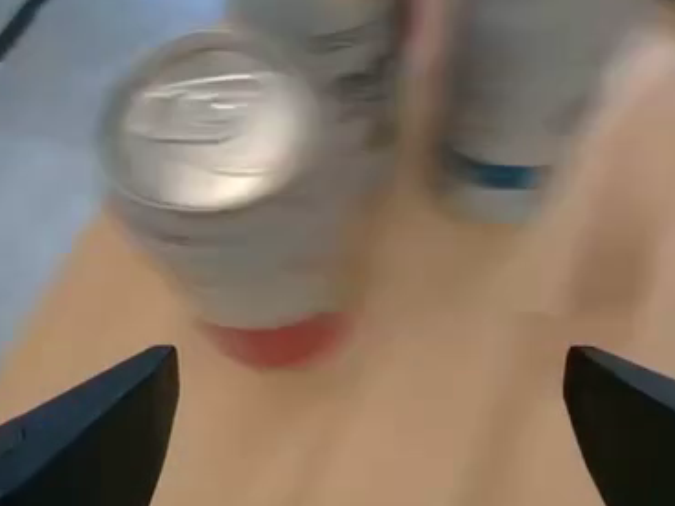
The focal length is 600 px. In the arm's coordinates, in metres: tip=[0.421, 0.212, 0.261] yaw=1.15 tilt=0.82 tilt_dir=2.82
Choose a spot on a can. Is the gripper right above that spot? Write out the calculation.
Can: at (230, 204)
Spot straight below the gripper: (375, 468)
Error right in the image ≈ -0.030 m
Error up in the image ≈ 0.042 m
Image right, in the arm's axes = (cos(yaw), sin(yaw)) = (cos(1.15), sin(1.15)) = (0.408, 0.913)
Image up, in the arm's axes = (-sin(yaw), cos(yaw)) = (-0.913, 0.408)
Move = error right · image right + error up · image up = -0.030 · (0.408, 0.913) + 0.042 · (-0.913, 0.408) = (-0.051, -0.010) m
Target = tip + move = (0.421, 0.212) + (-0.051, -0.010) = (0.370, 0.202) m
Distance to move = √((-0.051)² + (-0.010)²) = 0.052 m
Lined up (within 0.02 m)? 0.052 ≥ 0.02, so no
